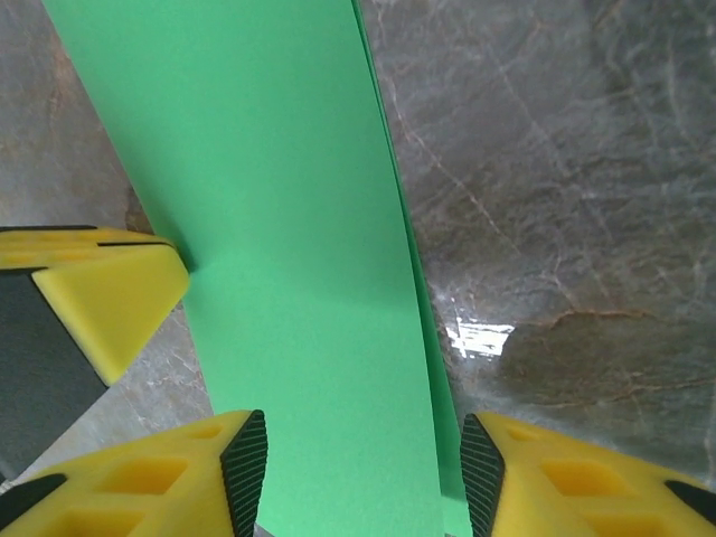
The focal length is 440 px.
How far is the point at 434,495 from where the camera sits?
125 millimetres

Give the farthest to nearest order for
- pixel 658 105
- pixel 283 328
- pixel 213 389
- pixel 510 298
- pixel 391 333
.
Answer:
1. pixel 213 389
2. pixel 283 328
3. pixel 391 333
4. pixel 510 298
5. pixel 658 105

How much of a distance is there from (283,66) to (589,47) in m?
0.060

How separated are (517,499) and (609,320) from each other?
3.8cm

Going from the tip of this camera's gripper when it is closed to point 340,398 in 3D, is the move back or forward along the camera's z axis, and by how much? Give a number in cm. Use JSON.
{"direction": "forward", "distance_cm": 3.7}

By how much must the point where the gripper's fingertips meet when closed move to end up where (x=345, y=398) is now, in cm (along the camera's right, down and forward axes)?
(-0.6, 0.4, 3.6)

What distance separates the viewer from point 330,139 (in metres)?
0.097

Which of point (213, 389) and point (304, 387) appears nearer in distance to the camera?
point (304, 387)

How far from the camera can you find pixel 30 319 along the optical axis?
0.106 m

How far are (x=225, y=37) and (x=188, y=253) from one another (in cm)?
6.8

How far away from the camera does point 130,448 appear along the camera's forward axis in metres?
0.072

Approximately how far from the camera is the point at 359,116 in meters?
0.091

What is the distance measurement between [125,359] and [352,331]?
0.063 metres

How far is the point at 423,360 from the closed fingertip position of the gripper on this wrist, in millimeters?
24

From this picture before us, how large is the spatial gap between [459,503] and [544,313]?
0.067 meters

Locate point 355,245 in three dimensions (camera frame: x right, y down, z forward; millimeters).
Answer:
(-2, -5, 105)

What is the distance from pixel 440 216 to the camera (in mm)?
90

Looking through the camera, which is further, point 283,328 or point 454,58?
point 283,328

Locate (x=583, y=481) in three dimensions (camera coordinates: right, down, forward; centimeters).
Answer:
(3.6, 3.5, 7.0)

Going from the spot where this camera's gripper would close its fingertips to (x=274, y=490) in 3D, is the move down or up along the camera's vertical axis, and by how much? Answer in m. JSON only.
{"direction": "down", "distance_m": 0.055}

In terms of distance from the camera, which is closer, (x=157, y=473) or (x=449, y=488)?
(x=157, y=473)

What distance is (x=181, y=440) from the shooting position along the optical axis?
75 millimetres

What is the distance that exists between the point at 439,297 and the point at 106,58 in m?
0.116

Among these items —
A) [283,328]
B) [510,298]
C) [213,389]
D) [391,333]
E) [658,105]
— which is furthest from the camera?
[213,389]

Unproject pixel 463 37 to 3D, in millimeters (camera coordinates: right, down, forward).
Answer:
(17, -39, 75)

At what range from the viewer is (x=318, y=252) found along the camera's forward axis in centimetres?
11.2

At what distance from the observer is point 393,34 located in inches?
3.17
